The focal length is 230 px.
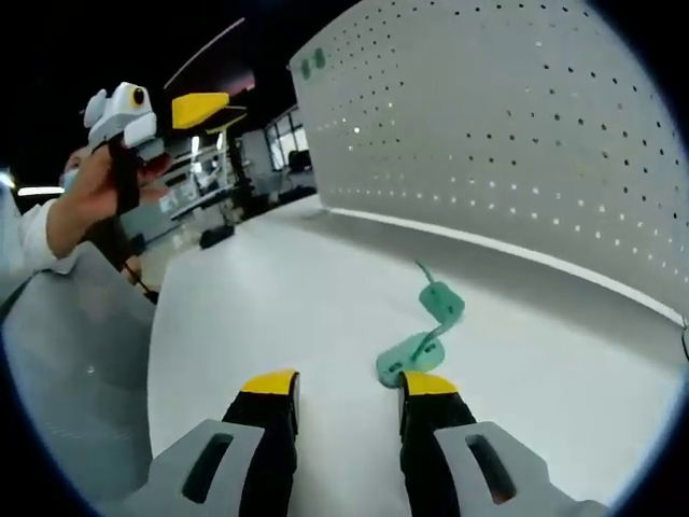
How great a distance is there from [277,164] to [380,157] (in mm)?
5239

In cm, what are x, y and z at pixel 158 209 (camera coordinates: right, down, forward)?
(-476.3, -142.8, 412.6)

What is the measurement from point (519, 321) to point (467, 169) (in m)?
0.167

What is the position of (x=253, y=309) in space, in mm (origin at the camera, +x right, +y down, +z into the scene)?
(-96, 44, 214)

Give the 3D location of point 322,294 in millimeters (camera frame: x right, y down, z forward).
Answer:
(-25, 27, 217)

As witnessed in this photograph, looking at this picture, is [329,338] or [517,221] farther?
[517,221]

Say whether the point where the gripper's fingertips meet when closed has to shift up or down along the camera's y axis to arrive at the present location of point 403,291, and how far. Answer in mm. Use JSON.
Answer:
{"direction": "up", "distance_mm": 33}

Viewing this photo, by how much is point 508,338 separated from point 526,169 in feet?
0.521

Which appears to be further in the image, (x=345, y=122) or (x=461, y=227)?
(x=345, y=122)

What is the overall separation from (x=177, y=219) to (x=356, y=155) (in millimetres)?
680

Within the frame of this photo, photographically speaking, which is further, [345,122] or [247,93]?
[247,93]

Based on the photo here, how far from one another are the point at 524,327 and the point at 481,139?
7.22 inches

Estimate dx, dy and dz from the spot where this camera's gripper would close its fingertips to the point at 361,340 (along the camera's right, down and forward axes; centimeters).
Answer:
(-0.2, -0.2, 2.9)

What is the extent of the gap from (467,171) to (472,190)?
0.070 ft

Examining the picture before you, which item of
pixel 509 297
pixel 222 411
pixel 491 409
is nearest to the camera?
pixel 491 409

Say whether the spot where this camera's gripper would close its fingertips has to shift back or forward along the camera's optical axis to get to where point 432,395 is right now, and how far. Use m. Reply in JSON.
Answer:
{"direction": "back", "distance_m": 0.047}

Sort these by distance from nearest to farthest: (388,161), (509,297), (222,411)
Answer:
(222,411), (509,297), (388,161)

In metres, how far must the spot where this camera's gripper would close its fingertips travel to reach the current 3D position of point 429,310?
0.067

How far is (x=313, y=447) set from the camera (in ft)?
0.298

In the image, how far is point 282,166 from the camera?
470.9cm

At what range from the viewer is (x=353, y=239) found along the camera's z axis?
0.320m

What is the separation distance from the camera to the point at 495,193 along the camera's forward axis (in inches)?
7.74

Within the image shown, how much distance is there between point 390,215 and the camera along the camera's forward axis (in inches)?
13.59

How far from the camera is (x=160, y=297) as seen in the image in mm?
287

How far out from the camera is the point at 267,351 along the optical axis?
0.529 feet

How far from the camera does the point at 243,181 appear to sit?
82.8cm

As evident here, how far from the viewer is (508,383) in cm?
9.5
